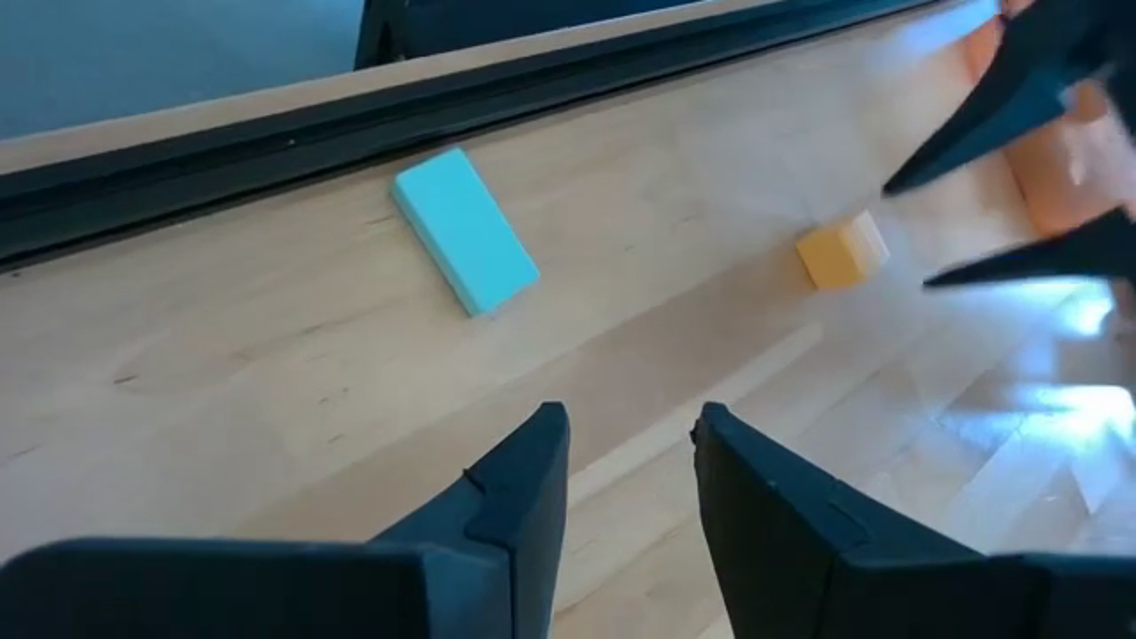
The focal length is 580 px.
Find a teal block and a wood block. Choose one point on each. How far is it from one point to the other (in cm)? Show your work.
Teal block: at (444, 196), depth ≈ 22.0 cm
Wood block: at (842, 249), depth ≈ 31.8 cm
Gap in the image plane ≈ 19.9 cm
Depth gap = 31.8 − 22.0 = 9.8 cm
Total distance = √(gap in the image plane² + depth gap²) = √(19.9² + 9.8²) = 22.2 cm
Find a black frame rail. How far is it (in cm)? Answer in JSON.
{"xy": [93, 197], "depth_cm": 17.1}
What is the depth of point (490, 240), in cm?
22.7
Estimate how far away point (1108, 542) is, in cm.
43.1
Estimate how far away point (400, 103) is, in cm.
21.3
